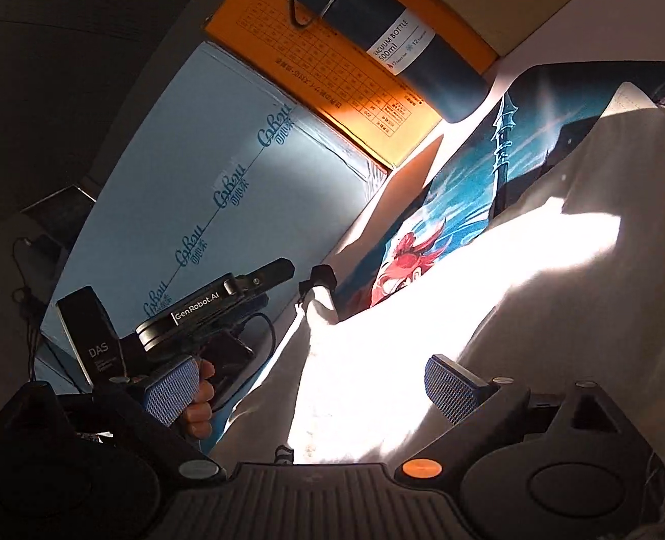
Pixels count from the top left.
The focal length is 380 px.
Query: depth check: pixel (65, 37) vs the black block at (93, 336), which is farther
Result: pixel (65, 37)
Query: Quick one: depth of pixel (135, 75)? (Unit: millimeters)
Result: around 3170 millimeters
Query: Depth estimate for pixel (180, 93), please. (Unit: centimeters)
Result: around 36.6 centimeters
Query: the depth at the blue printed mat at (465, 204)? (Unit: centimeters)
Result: around 24.6 centimeters
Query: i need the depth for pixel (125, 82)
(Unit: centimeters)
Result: around 308.4 centimeters
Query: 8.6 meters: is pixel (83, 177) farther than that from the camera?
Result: no
